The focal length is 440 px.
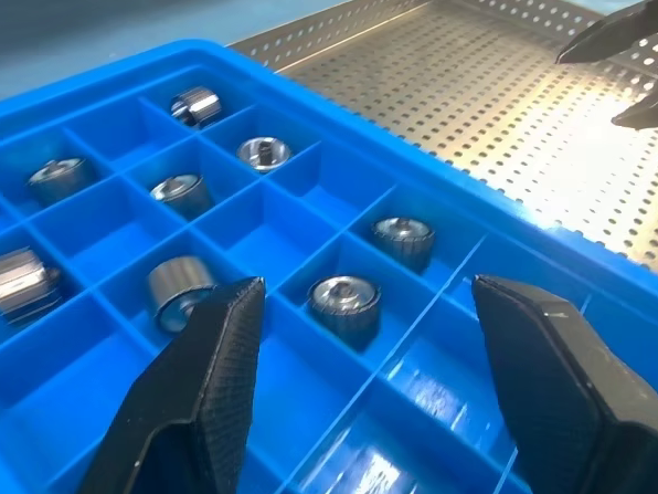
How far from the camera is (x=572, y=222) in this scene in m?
0.31

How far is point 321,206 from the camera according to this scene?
10.77 inches

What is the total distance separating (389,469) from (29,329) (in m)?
0.15

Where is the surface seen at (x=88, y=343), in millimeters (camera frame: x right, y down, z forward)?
(-105, 42, 186)

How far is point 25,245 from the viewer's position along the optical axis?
0.20 meters

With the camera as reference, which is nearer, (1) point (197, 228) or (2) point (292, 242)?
(1) point (197, 228)

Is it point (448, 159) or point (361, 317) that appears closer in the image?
point (361, 317)

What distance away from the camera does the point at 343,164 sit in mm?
264

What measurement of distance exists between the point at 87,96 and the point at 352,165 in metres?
0.16

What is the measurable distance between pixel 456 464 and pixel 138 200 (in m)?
0.20

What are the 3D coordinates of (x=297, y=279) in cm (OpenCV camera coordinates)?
(-1.5, 1.5, 20.4)

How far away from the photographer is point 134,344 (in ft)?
0.59

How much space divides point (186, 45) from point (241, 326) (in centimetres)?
27.1

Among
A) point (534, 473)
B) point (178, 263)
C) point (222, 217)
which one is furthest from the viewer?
point (222, 217)

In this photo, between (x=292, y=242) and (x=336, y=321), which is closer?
(x=336, y=321)

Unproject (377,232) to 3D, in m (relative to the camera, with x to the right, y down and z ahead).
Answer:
(0.026, -0.008, 0.235)

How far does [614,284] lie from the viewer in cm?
19.6

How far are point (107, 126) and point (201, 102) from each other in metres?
0.06

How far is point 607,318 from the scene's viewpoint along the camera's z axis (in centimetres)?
20.4

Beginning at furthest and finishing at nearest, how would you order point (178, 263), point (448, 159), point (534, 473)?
point (448, 159)
point (178, 263)
point (534, 473)

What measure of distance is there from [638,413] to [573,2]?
59.3 cm

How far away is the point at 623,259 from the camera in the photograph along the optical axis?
0.20 metres

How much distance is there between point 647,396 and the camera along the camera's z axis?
62mm
